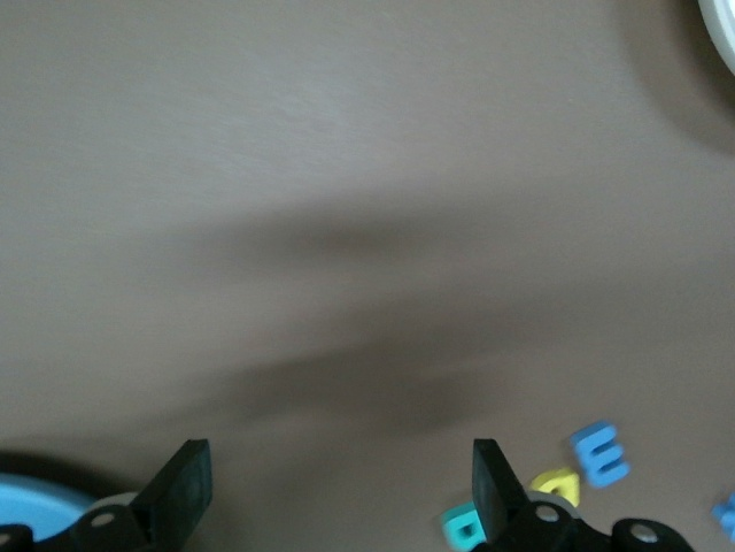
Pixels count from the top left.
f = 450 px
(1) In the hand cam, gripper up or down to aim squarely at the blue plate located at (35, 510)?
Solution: down
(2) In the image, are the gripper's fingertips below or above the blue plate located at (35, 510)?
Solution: above
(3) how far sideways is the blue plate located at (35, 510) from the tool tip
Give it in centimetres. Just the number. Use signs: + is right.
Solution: -15.8
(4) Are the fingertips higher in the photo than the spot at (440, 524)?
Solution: yes
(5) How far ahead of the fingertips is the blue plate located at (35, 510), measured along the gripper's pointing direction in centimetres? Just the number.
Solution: 5.2
